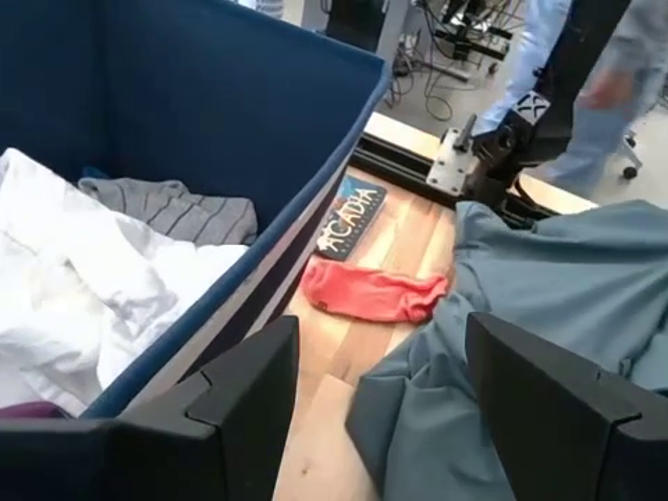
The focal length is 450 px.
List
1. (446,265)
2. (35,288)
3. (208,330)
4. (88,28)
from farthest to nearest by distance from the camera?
1. (446,265)
2. (88,28)
3. (35,288)
4. (208,330)

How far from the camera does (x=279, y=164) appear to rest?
1.199ft

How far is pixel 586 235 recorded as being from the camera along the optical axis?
41.5cm

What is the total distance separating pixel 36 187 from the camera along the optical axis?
26.6 cm

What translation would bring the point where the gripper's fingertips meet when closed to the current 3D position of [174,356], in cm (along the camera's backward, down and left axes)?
(-2.5, 1.2, 5.8)

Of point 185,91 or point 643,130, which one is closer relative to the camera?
point 185,91

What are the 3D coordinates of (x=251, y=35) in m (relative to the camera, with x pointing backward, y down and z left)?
(-0.320, -0.153, 0.059)

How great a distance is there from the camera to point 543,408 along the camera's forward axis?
2.83 inches

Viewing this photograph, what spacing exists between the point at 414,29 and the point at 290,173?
80.92 inches

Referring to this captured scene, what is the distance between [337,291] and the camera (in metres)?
0.475

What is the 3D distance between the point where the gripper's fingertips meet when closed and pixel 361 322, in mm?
365

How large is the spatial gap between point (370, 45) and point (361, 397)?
2117 mm

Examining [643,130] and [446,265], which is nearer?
[446,265]

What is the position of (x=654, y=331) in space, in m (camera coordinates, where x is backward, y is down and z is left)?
(-0.367, 0.067, -0.266)

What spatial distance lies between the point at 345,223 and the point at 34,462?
52.6cm

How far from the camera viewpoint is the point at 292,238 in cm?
20.8

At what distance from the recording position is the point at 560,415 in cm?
6.7

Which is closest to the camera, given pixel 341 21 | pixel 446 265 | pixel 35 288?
pixel 35 288

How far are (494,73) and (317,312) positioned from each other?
3.084 metres

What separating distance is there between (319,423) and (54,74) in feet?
1.171

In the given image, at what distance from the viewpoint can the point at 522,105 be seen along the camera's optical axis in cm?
53.1

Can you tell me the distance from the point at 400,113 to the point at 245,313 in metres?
2.353

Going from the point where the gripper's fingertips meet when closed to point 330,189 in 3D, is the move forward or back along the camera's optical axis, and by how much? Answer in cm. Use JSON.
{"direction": "forward", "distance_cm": 13.5}

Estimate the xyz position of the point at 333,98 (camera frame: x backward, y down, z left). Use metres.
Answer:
(-0.319, -0.108, 0.000)

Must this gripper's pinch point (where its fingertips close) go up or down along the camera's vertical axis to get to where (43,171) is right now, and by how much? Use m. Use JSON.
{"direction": "up", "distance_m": 0.068}

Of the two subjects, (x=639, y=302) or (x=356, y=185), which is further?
(x=356, y=185)

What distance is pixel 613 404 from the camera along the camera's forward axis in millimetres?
61
